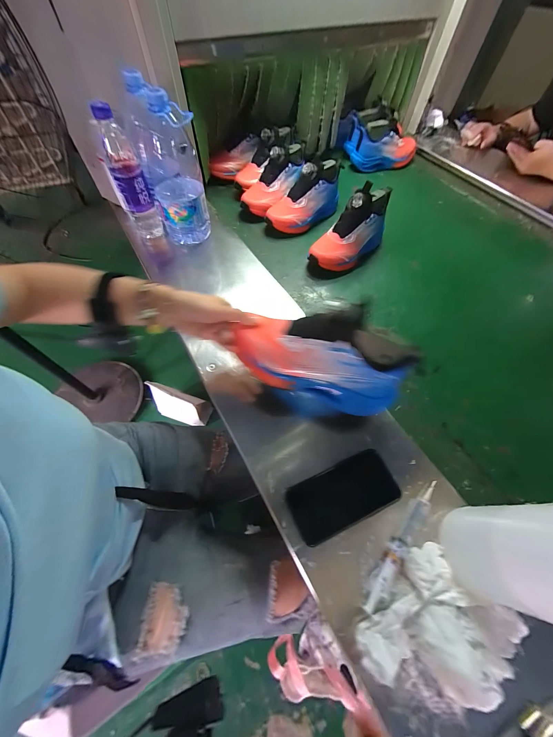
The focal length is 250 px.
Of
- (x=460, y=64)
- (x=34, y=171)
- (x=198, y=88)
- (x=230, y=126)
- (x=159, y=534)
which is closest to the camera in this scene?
(x=159, y=534)

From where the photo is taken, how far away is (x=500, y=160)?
86.8cm

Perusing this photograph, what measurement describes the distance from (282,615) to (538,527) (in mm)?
397

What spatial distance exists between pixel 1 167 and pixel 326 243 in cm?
213.3

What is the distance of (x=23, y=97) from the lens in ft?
4.421

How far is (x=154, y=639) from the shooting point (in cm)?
36.8

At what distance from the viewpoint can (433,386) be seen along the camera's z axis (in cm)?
46.8

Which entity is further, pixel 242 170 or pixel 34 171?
pixel 34 171

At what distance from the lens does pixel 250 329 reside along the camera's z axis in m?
0.357

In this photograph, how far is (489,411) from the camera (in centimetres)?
45.8

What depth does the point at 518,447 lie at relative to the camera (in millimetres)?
429

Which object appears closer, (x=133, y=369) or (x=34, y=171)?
(x=133, y=369)

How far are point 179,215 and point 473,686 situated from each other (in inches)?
31.34

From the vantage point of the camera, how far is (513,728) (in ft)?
0.844

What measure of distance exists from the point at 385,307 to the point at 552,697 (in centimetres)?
56.0

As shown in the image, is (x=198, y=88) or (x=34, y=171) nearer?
(x=198, y=88)

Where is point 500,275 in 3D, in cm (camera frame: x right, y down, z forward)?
(58.3, -24.2, 66.4)

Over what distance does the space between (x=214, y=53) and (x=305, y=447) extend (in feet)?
2.838

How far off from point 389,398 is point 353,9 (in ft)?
3.077

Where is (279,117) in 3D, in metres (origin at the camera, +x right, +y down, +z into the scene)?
(0.007, -0.727, 0.737)

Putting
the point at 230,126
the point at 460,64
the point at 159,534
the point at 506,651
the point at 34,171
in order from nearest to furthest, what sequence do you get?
1. the point at 506,651
2. the point at 159,534
3. the point at 230,126
4. the point at 460,64
5. the point at 34,171

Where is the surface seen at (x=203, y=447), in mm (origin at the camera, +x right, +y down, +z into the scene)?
(-152, 167, 533)

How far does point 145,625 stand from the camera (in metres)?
0.371
